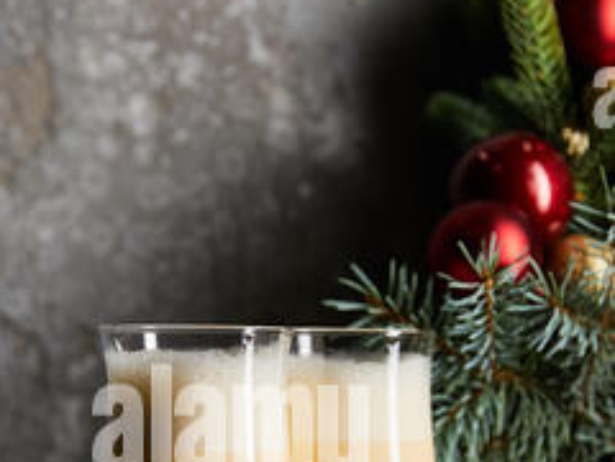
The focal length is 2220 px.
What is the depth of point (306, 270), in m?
1.100
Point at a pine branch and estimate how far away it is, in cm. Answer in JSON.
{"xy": [536, 42], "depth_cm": 99.4}
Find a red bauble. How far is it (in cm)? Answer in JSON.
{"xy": [518, 178], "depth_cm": 97.3}
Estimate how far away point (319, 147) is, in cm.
110.2
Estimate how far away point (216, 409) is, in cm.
89.2
